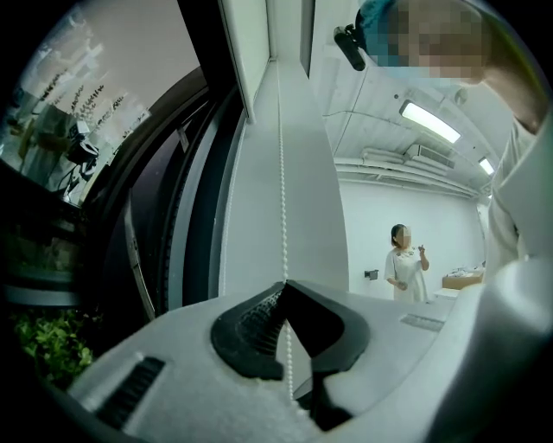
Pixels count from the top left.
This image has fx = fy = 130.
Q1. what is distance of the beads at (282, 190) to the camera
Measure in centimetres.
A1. 24.5

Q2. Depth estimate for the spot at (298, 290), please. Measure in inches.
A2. 3.5

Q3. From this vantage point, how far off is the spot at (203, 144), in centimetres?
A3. 20.3

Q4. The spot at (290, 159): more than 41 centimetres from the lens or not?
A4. no

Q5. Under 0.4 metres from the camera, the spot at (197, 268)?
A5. yes

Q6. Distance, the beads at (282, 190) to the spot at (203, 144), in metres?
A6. 0.177

